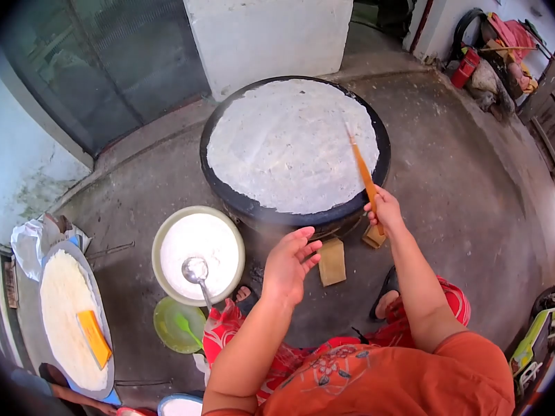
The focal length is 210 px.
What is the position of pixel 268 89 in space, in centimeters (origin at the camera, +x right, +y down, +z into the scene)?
(-3.5, -43.4, 70.1)

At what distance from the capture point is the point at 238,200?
0.544 m

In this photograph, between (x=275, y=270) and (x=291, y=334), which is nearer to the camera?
(x=275, y=270)

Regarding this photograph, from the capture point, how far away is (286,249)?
0.968ft

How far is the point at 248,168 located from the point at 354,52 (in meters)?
1.326

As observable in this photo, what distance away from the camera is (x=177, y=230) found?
701mm

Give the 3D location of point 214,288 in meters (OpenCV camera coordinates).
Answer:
(-0.205, 0.263, 0.643)

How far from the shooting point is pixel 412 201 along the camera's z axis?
0.868 metres

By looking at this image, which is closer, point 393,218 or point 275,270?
point 275,270

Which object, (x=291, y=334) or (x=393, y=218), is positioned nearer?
(x=393, y=218)

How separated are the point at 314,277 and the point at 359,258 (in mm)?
200

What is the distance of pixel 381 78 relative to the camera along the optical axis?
3.817ft

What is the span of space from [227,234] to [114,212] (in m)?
0.689

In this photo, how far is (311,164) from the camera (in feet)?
1.838

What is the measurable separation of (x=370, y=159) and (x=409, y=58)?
5.216 ft

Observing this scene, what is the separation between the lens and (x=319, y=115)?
62.9 centimetres

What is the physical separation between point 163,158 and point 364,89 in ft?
4.053

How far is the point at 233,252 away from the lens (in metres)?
0.680

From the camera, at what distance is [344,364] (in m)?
0.271

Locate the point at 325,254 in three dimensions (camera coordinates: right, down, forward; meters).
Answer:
(0.157, 0.155, 0.681)

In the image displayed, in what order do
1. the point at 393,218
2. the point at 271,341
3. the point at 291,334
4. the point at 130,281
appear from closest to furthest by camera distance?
the point at 271,341 < the point at 393,218 < the point at 291,334 < the point at 130,281

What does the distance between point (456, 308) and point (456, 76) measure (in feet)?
7.243

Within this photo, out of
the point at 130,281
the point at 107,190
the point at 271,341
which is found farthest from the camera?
the point at 107,190
